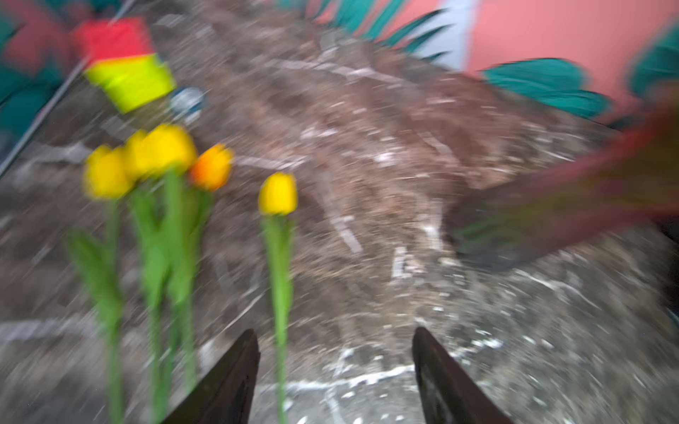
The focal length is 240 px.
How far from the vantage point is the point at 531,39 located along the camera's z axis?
0.456m

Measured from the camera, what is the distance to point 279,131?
328 mm

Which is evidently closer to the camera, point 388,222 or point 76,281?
point 76,281

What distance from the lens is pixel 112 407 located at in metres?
0.192

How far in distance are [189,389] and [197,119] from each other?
276 mm

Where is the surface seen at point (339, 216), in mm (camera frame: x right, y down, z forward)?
(7, 13, 304)

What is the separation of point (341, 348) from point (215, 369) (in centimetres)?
20.6

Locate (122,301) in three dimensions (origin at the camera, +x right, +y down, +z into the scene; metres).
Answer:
(-0.193, 0.083, 0.218)

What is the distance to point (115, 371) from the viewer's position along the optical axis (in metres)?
0.200

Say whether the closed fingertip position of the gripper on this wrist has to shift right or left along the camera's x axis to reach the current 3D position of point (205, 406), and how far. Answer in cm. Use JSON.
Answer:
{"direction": "left", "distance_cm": 3.3}

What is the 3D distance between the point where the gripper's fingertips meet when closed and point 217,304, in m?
0.187

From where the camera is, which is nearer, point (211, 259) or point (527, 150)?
point (211, 259)

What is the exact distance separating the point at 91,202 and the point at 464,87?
23.50 inches

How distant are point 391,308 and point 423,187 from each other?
171 mm

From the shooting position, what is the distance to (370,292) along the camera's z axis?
0.279 metres

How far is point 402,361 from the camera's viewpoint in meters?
0.260

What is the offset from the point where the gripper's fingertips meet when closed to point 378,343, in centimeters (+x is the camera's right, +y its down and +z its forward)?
(4.9, 9.1, 16.6)

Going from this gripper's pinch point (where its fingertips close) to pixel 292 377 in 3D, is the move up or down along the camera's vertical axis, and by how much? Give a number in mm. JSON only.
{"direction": "down", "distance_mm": 106}

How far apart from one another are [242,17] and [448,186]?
16.48 inches

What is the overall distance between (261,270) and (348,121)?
9.39 inches

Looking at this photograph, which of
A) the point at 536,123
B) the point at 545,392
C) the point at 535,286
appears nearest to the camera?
the point at 545,392

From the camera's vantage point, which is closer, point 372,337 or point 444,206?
point 372,337

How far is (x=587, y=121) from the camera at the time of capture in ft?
1.774

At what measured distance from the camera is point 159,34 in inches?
13.24

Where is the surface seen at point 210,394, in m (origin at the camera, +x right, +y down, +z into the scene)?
(-0.033, 0.048, 0.064)

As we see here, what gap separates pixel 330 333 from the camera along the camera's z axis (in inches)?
9.95

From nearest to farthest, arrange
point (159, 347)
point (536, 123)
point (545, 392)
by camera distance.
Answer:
1. point (159, 347)
2. point (545, 392)
3. point (536, 123)
